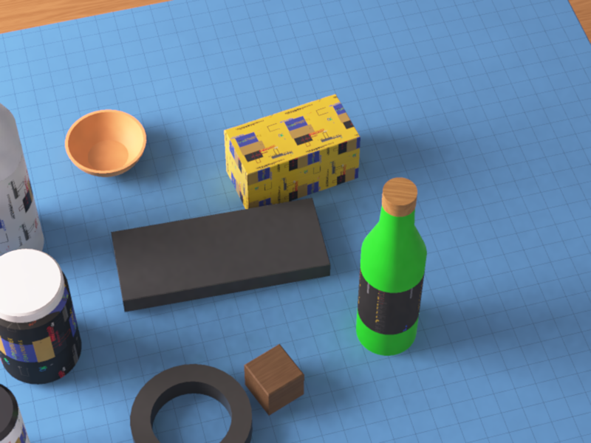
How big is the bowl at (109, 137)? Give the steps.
Physical size ≈ 7.9 cm
Edge pixels: (80, 168), (131, 116)
Apparent size = √((131 − 80)² + (168 − 116)²) = 73 px
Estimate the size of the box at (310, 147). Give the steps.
Physical size ≈ 14.4 cm
Edge pixels: (229, 174), (357, 132)
Apparent size = √((357 − 229)² + (174 − 132)²) = 135 px
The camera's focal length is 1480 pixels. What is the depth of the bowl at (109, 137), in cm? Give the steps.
Distance from the camera = focal length × physical size / apparent size = 1480 × 7.9 / 73 = 160.2 cm
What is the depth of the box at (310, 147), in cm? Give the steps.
Distance from the camera = focal length × physical size / apparent size = 1480 × 14.4 / 135 = 157.9 cm
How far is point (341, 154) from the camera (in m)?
1.530
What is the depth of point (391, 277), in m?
1.338
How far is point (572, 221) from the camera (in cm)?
154.5
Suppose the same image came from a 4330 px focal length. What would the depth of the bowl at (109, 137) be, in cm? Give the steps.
Distance from the camera = focal length × physical size / apparent size = 4330 × 7.9 / 73 = 468.6 cm
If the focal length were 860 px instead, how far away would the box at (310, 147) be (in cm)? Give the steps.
Distance from the camera = focal length × physical size / apparent size = 860 × 14.4 / 135 = 91.7 cm
